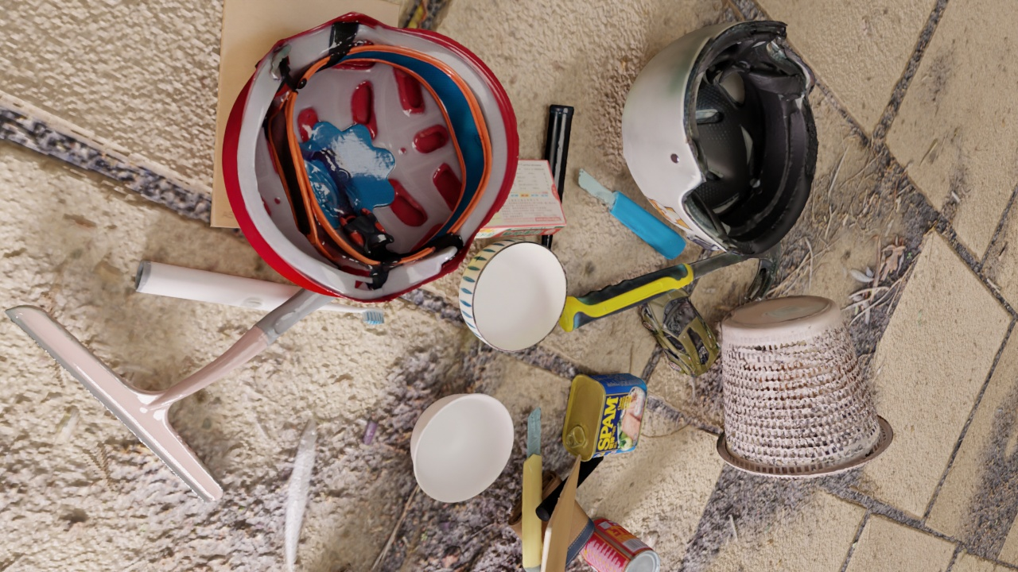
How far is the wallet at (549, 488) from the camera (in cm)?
91.0
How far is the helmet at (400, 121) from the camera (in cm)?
59.2
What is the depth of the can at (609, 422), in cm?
89.9
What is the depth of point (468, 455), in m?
0.737
